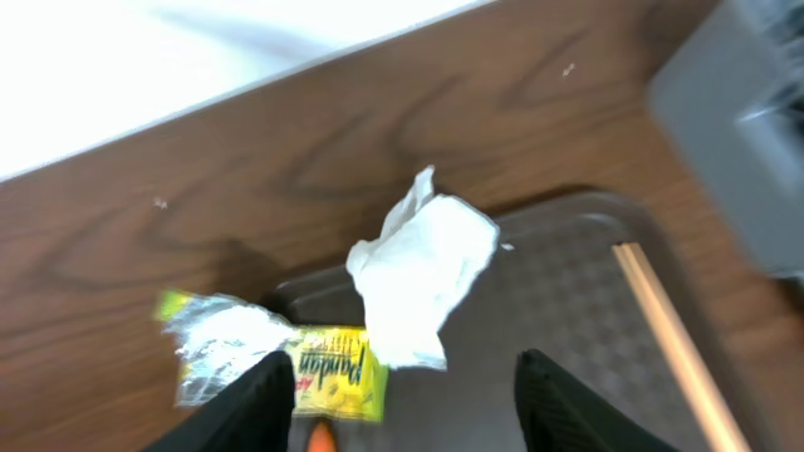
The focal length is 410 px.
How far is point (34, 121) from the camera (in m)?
0.304
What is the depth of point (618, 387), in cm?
25.7
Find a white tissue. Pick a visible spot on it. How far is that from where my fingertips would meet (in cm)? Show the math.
Where the fingertips would meet: at (400, 370), depth ≈ 9.5 cm
White tissue: at (415, 269), depth ≈ 26.9 cm
Ahead = object depth − fingertip depth = 26.9 − 9.5 = 17.4 cm
Right of the fingertips ≈ 0.8 cm
Down from the fingertips ≈ -0.6 cm
Total distance = √(ahead² + right² + down²) = √(17.4² + 0.8² + (-0.6)²) = 17.4 cm
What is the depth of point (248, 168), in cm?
32.8
